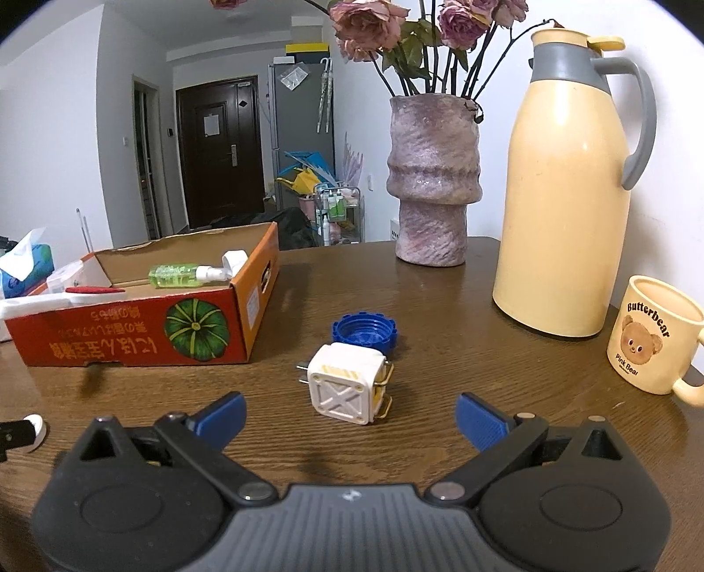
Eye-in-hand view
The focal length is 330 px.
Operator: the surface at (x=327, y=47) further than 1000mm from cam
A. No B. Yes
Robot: B. Yes
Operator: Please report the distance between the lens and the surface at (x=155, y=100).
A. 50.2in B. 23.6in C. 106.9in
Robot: C. 106.9in
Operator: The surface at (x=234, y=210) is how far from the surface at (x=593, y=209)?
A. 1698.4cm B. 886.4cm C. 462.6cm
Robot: C. 462.6cm
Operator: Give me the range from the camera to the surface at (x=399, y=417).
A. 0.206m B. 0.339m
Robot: A. 0.206m
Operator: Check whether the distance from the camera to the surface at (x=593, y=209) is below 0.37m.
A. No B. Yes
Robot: B. Yes
